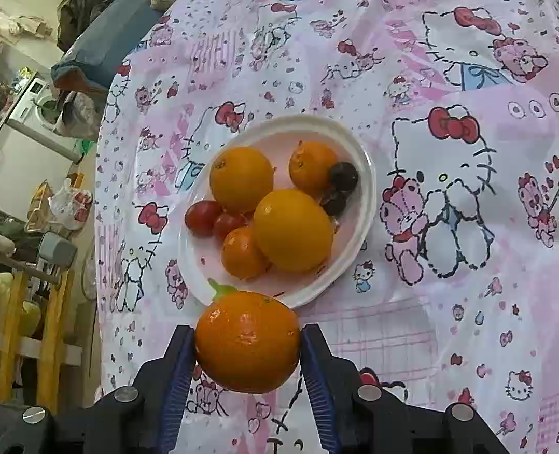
Now determine: the spot at pixel x=145, y=271 or the spot at pixel x=21, y=125, which is farther from the camera? The spot at pixel x=21, y=125
Where along the depth axis is the spot at pixel x=492, y=183, counting from the camera? Roughly 7.2 inches
For this image, determine the depth of the spot at pixel x=435, y=201. Roughly 7.9 inches
quick q: the spot at pixel x=53, y=302 under 90 inches from the cam? Yes
